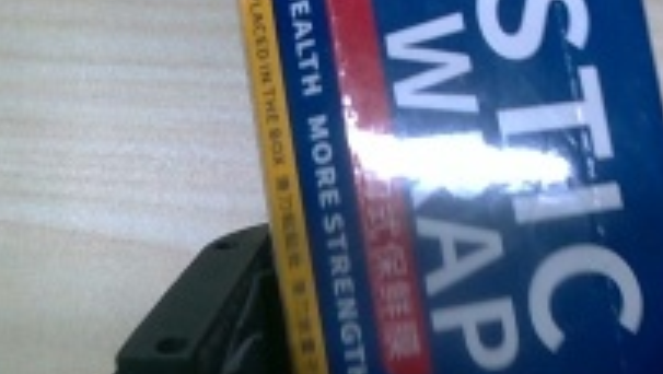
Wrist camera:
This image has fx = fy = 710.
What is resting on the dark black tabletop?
The surface isn't black; it is a pale wood-grain surface, and a printed box is in view over it.

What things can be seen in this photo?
A printed box, a black part with round holes that is probably the gripper, and a pale wood-grain surface are in view.

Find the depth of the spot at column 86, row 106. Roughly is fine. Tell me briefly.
The z-distance from the camera to the spot at column 86, row 106 is 14 centimeters.

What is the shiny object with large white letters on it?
It is a box that appears to hold plastic wrap.

